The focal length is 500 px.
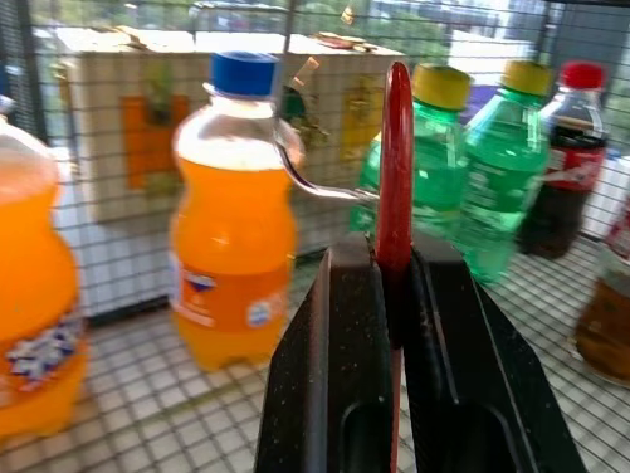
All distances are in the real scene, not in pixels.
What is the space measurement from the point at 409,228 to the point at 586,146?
1.188 ft

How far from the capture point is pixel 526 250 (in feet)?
1.428

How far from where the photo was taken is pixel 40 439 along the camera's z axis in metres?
0.229

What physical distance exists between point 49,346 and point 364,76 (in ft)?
1.142

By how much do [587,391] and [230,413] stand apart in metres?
0.213

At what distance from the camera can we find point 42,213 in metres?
0.193

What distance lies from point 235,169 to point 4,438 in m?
0.154

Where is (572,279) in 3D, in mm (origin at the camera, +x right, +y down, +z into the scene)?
(216, 36, 406)

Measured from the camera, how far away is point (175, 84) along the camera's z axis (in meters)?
0.384

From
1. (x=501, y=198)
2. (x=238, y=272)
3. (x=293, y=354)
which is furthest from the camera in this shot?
(x=501, y=198)

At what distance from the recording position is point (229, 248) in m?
0.242

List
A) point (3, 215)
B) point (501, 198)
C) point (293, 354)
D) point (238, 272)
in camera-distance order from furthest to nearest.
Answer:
point (501, 198)
point (238, 272)
point (3, 215)
point (293, 354)

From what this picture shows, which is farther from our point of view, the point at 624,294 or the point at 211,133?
the point at 624,294

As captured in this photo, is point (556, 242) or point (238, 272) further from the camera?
point (556, 242)

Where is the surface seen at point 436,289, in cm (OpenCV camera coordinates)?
(1.8, 0.8, 7.3)

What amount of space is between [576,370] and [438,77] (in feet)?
0.682

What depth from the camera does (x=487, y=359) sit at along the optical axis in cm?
6.2

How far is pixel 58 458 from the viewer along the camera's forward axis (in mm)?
222

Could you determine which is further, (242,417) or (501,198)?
(501,198)

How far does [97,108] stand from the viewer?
36.8cm

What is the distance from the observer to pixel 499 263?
0.367m

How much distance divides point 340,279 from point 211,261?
182 mm

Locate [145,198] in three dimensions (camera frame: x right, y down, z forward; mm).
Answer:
(-137, -32, 408)
